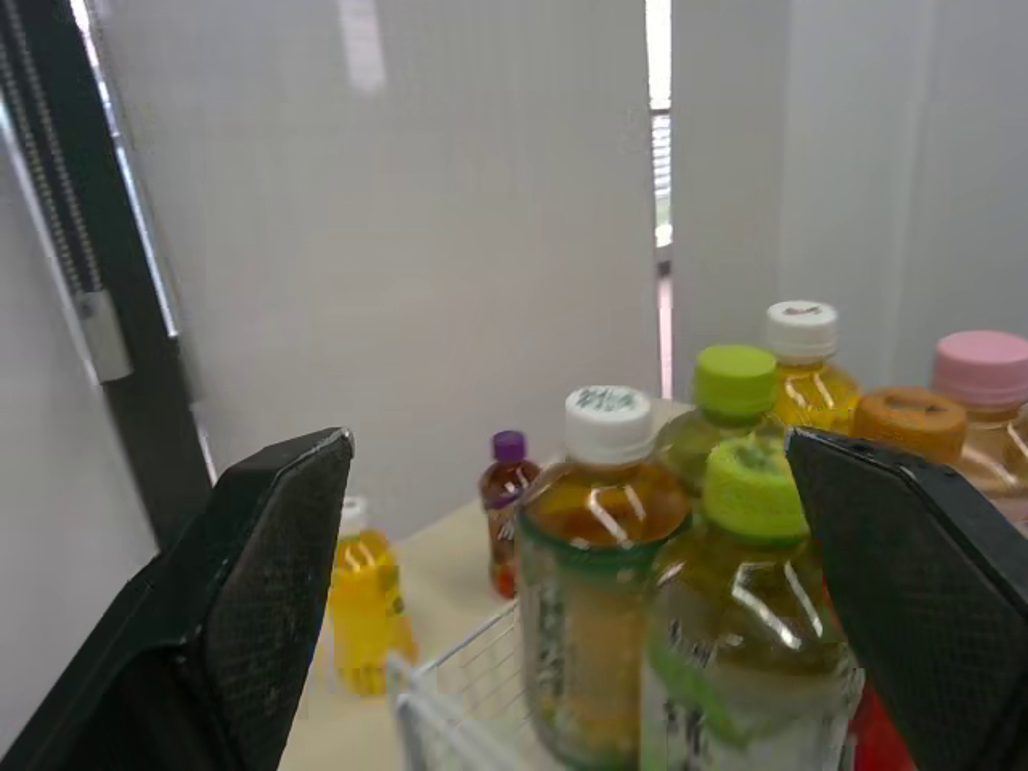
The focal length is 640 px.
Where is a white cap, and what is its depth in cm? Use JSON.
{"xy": [607, 424], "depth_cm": 21.0}
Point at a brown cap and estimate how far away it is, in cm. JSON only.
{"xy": [919, 421], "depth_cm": 21.2}
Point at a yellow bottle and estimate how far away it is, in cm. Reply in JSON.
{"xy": [365, 603], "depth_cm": 45.2}
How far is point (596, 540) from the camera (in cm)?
20.1
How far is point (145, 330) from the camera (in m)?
0.580
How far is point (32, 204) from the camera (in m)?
0.495
